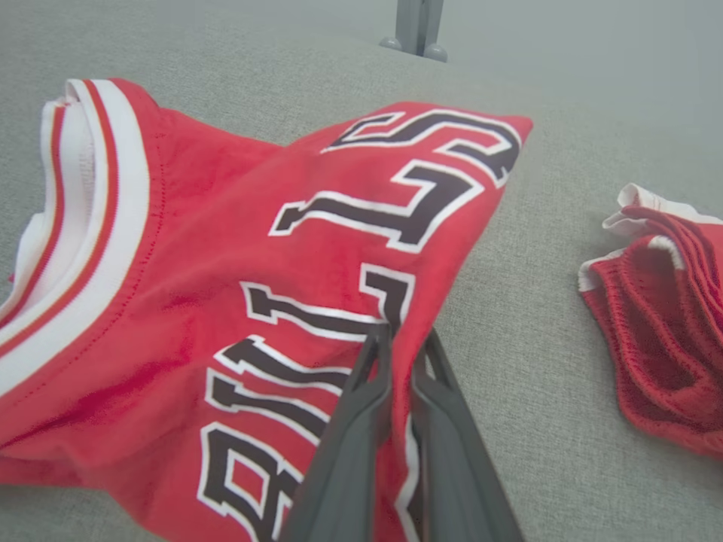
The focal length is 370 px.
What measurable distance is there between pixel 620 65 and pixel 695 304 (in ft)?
1.84

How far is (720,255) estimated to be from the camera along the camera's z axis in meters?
0.15

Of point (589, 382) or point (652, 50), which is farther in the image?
point (652, 50)

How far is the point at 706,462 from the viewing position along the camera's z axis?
151 mm

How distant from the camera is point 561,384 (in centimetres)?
17.0

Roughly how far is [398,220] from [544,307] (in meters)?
0.14

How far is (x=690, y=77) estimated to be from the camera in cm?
50.1

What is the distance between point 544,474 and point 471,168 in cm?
13.5

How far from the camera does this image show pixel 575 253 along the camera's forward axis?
215 millimetres

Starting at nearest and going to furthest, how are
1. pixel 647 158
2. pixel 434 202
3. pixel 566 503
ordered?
1. pixel 434 202
2. pixel 566 503
3. pixel 647 158

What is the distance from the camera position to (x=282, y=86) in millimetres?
293

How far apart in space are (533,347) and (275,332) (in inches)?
5.17

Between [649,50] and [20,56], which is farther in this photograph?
[649,50]

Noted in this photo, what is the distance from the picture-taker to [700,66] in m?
0.49

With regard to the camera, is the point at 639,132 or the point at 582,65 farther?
the point at 582,65

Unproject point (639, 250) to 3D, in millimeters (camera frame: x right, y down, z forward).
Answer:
(133, -11, 166)

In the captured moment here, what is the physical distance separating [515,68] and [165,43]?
1.640ft

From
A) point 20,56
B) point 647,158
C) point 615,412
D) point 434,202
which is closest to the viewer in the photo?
point 434,202

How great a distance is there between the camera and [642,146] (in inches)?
11.29

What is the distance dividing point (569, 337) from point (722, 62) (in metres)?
0.59

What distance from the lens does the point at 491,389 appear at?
0.552 feet

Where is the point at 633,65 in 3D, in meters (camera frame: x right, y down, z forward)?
(0.398, -0.303, 0.521)

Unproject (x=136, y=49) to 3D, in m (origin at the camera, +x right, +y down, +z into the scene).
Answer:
(-0.177, -0.175, 0.319)
